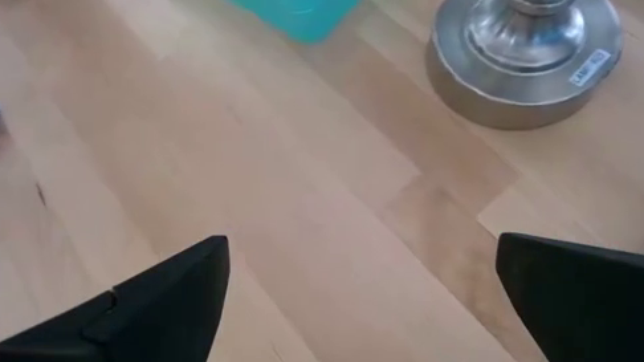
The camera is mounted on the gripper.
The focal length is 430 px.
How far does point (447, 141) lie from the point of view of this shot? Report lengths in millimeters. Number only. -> 319
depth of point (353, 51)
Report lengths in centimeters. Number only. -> 36.2
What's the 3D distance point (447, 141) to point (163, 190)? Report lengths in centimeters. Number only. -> 22.2
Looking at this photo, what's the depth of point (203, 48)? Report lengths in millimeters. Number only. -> 389
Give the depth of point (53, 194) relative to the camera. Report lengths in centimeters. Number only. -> 35.6
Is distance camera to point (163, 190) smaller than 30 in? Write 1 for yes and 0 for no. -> 1
